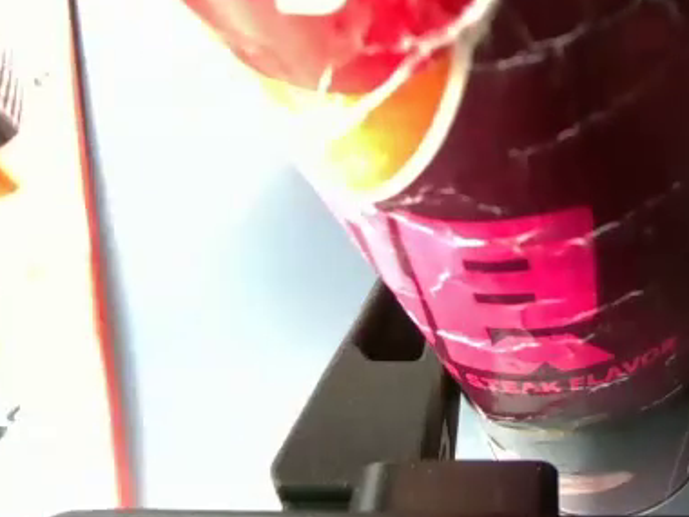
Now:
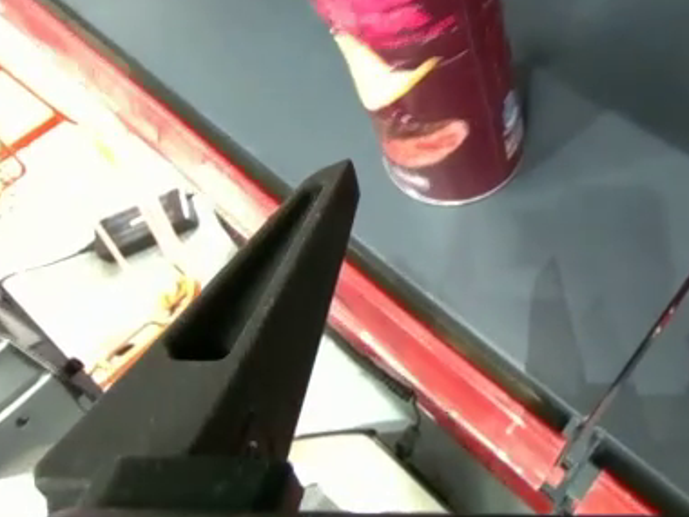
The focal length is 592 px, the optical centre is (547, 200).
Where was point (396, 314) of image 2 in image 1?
out of view
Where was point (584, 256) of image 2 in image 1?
out of view
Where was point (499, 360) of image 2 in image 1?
out of view
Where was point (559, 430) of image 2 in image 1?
out of view
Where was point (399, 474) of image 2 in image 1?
out of view
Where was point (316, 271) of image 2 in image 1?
on the gripper
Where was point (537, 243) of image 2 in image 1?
out of view
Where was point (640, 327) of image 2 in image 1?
out of view
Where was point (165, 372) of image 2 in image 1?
on the gripper
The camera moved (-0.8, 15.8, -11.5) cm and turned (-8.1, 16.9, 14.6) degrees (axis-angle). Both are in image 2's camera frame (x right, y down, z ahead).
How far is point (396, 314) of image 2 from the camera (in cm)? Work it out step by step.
Same point in image 1: out of view, so can't triangulate
Depth ≈ 25.9 cm
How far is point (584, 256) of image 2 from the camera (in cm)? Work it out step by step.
Same point in image 1: out of view, so can't triangulate
Depth ≈ 27.1 cm
